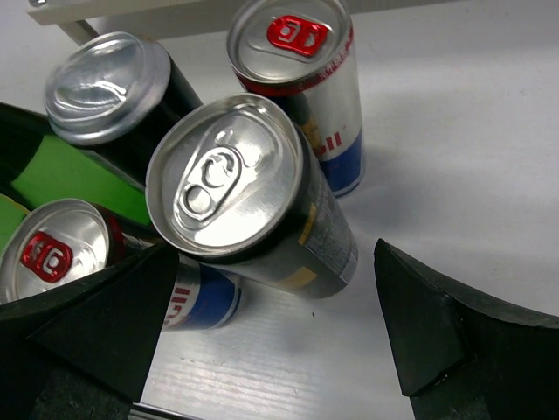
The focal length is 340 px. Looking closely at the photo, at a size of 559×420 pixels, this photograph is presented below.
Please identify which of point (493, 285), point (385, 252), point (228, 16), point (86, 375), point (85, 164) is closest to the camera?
point (86, 375)

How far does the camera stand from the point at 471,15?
0.270 m

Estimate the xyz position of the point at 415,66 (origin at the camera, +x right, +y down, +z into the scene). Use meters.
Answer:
(0.101, -0.111, 0.268)

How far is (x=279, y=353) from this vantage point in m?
0.227

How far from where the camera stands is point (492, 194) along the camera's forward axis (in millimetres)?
224

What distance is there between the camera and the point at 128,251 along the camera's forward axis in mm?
135

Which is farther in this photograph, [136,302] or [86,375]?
[136,302]

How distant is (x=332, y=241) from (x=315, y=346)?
0.348 feet

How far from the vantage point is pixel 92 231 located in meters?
0.132

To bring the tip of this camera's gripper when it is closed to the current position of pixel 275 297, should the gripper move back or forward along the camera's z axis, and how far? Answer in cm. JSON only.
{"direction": "forward", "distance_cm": 9.0}

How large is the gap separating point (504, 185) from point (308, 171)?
18.2 cm

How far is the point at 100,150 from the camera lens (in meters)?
0.134

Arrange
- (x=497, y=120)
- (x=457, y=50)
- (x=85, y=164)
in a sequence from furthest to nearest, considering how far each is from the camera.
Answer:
(x=457, y=50)
(x=497, y=120)
(x=85, y=164)

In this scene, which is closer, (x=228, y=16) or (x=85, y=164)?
(x=85, y=164)

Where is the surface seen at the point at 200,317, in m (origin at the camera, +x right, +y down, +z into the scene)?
(-0.049, 0.062, 0.196)

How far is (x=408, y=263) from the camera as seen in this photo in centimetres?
11.5

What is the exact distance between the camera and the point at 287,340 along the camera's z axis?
0.228 meters

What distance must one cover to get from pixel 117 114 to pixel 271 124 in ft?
0.203

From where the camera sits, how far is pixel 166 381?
0.788 feet

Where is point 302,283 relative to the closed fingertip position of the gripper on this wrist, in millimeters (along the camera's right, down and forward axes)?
(13, 16, 7)

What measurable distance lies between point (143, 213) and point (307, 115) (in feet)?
0.433

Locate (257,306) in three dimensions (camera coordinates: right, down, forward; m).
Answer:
(-0.021, 0.069, 0.240)

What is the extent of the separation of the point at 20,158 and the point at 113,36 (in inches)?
2.95

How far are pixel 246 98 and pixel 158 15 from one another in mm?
331

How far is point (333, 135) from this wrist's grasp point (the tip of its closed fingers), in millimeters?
65

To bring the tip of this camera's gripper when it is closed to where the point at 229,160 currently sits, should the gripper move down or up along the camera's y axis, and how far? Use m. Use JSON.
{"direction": "up", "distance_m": 0.033}

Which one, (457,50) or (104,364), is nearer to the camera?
(104,364)
